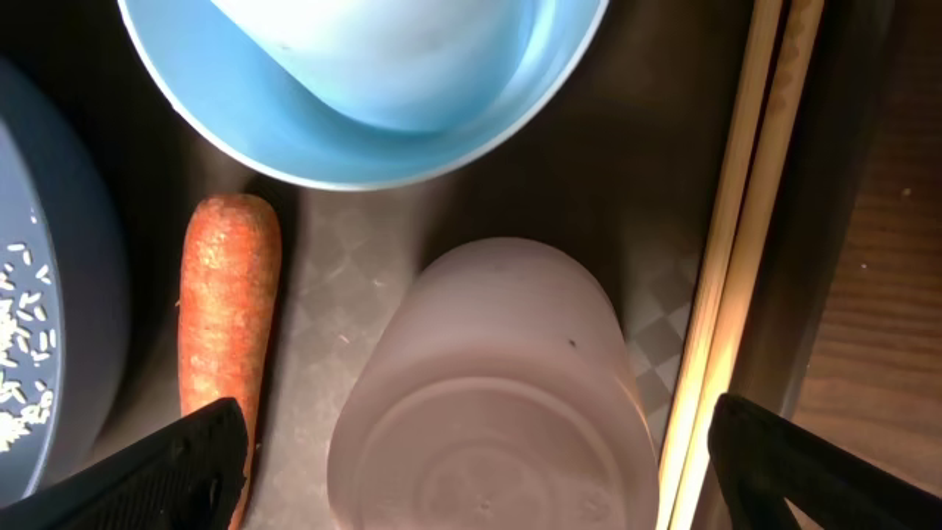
Q: Move the end effector until it points at the light-blue bowl at (233, 93) — how far in each direction, sideways and vertical?
A. 2.4 in right / 2.4 in up
B. 2.4 in left / 2.4 in down
C. 2.4 in right / 2.4 in down
D. 2.4 in left / 2.4 in up
A: D
Q: Along the approach direction, how far is the light-blue bowl at (233, 93) past the fingertips?
A. 8.4 in
B. 4.4 in
C. 2.4 in
D. 15.8 in
A: C
